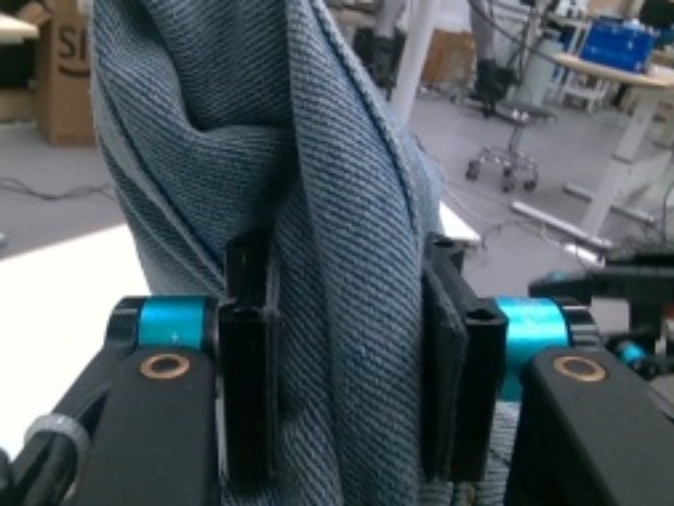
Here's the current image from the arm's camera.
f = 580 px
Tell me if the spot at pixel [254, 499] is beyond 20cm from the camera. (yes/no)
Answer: No.
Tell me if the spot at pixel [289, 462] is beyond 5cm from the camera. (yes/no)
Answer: Yes.
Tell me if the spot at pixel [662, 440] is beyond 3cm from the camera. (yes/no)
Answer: Yes.
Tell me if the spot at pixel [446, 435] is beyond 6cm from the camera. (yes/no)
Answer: Yes.
